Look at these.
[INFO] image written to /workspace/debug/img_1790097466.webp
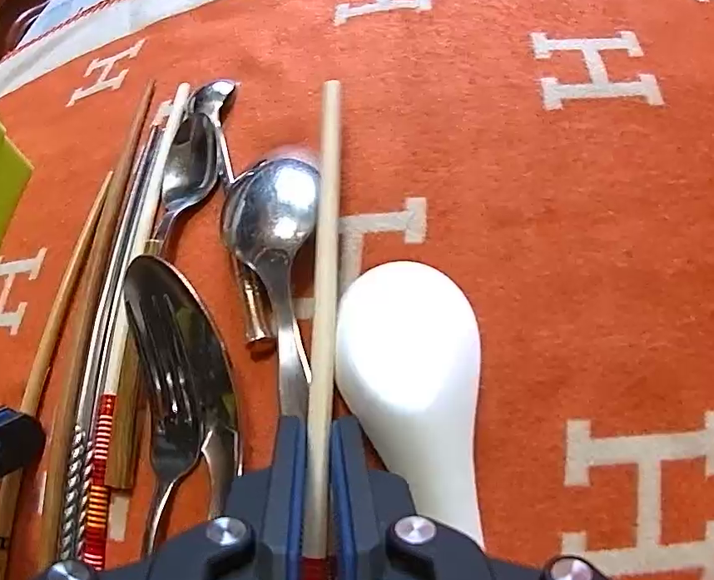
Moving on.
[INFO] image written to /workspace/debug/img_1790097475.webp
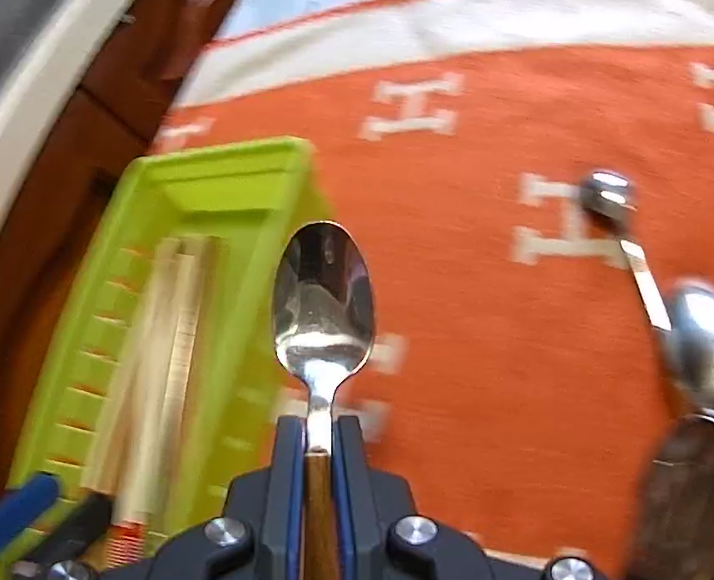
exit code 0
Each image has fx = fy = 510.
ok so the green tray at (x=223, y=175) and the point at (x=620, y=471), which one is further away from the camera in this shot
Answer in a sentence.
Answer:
Of the two, the green tray at (x=223, y=175) and the point at (x=620, y=471), the farther is the green tray at (x=223, y=175).
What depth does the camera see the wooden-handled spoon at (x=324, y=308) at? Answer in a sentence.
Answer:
The distance from the camera to the wooden-handled spoon at (x=324, y=308) is 0.14m.
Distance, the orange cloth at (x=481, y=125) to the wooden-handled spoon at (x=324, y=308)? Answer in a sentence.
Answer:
The distance separating the orange cloth at (x=481, y=125) and the wooden-handled spoon at (x=324, y=308) is roughly 0.15m.
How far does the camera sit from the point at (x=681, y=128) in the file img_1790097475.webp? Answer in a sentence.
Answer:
The point at (x=681, y=128) in the file img_1790097475.webp lies at roughly 0.19m from the camera.
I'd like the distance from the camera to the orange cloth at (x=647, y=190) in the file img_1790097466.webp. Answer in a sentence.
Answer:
The scene depth at the orange cloth at (x=647, y=190) in the file img_1790097466.webp is 0.14m.
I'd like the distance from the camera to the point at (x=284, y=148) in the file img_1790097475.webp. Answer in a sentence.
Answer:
Relative to the camera, the point at (x=284, y=148) in the file img_1790097475.webp sits at a depth of 0.22m.
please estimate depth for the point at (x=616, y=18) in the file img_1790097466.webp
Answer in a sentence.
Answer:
The point at (x=616, y=18) in the file img_1790097466.webp has a depth from the camera of 0.17m.
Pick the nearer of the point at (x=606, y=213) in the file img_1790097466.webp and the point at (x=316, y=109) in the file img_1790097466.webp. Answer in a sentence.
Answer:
Checking the point at (x=606, y=213) in the file img_1790097466.webp against the point at (x=316, y=109) in the file img_1790097466.webp, the one with less depth is the point at (x=606, y=213) in the file img_1790097466.webp.
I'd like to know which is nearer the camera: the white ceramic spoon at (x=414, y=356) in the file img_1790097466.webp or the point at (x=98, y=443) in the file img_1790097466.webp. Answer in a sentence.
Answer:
From the camera's viewpoint, the closer of the white ceramic spoon at (x=414, y=356) in the file img_1790097466.webp and the point at (x=98, y=443) in the file img_1790097466.webp is the white ceramic spoon at (x=414, y=356) in the file img_1790097466.webp.
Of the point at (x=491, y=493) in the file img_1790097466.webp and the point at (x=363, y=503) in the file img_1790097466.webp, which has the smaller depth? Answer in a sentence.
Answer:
Out of the point at (x=491, y=493) in the file img_1790097466.webp and the point at (x=363, y=503) in the file img_1790097466.webp, closest to the camera is the point at (x=363, y=503) in the file img_1790097466.webp.
